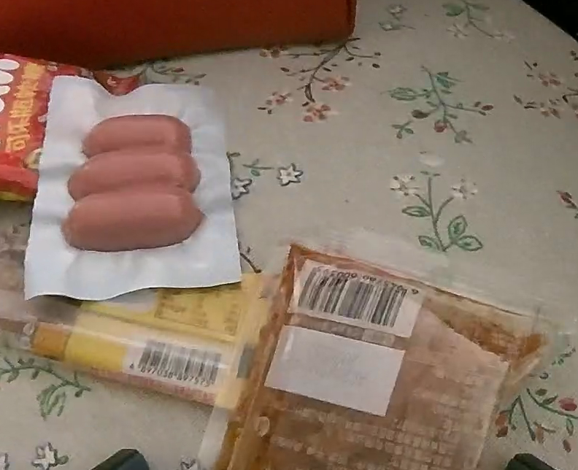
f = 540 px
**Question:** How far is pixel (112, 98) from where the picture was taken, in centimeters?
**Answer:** 19.5 cm.

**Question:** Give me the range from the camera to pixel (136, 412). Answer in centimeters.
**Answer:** About 14.6 cm from the camera.

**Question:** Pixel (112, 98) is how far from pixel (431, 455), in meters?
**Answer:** Roughly 0.164 m in a straight line.

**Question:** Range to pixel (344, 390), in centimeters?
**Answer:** Estimated at 11.7 cm.

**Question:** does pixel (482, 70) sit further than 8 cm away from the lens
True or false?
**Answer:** true

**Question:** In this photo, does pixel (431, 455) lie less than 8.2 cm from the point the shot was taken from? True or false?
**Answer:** false

